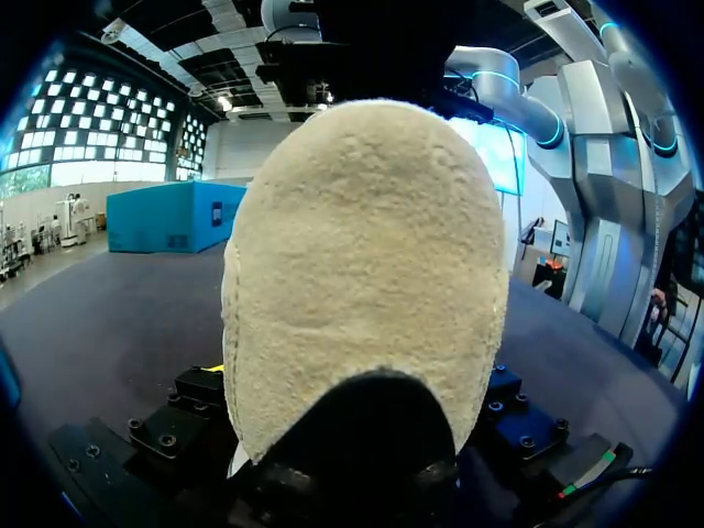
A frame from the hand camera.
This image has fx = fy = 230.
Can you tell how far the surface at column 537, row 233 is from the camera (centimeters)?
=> 221.2
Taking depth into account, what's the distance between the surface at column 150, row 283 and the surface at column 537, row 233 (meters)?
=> 3.331
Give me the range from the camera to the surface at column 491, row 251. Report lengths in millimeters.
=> 49
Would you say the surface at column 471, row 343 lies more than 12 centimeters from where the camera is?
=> no
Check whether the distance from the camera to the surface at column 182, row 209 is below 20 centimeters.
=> no
